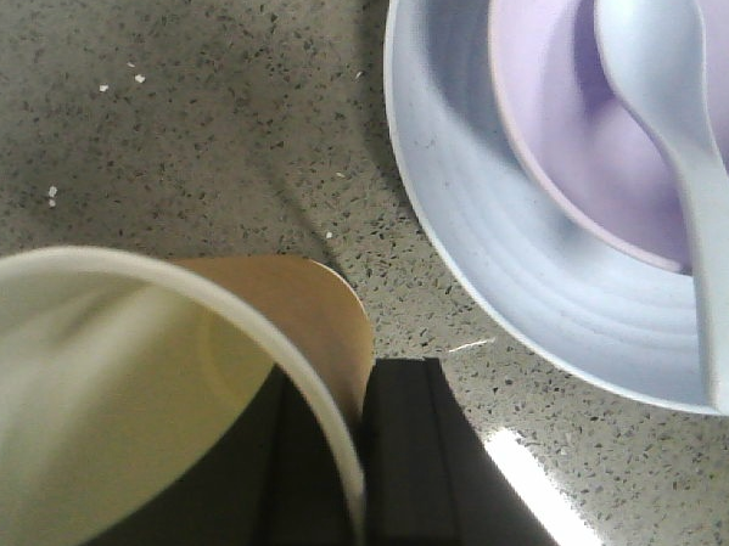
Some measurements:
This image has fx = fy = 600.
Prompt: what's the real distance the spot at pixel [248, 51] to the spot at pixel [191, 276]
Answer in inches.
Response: Best guess: 7.0 inches.

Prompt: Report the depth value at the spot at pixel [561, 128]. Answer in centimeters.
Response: 21.2 centimeters.

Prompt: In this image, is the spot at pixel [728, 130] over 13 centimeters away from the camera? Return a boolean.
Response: true

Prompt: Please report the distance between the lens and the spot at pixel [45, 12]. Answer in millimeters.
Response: The depth is 235 millimeters.

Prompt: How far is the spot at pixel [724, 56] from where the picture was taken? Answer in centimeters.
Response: Its depth is about 21.5 centimeters.

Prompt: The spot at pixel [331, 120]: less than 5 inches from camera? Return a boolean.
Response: false

